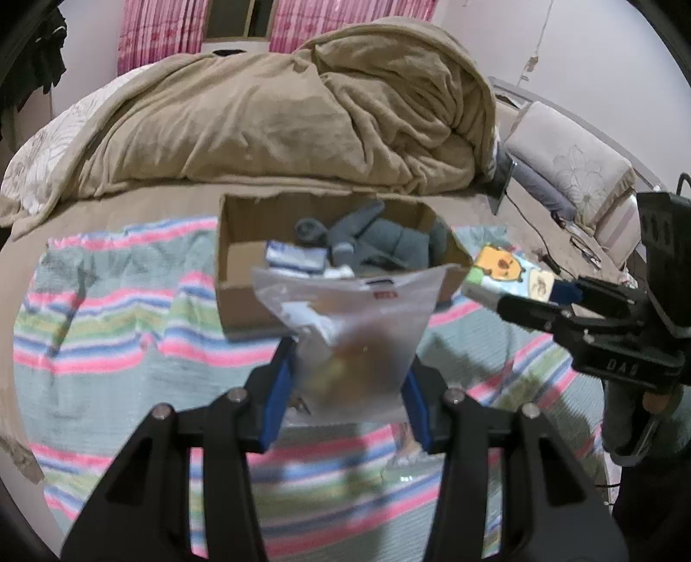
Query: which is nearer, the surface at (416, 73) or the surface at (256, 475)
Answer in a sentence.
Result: The surface at (256, 475) is the nearer one.
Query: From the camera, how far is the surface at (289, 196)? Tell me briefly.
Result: About 27.3cm.
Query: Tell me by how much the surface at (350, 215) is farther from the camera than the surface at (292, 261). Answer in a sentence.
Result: It's 8.2cm deeper.
